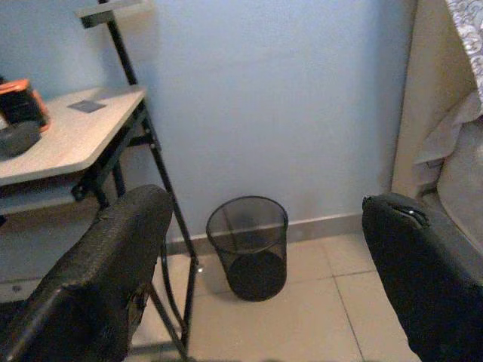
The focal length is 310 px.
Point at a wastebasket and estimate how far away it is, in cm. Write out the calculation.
Location: (253, 269)
Edge pixels: (214, 247), (285, 249)
Apparent span = √((285 − 214)² + (249 − 247)²) = 71 px
Physical span ≈ 22.0 cm
Depth = focal length × physical span / apparent span = 310 × 22.0 / 71 = 96.1 cm
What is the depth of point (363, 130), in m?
0.977
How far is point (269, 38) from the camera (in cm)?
83.2
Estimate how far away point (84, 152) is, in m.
0.516
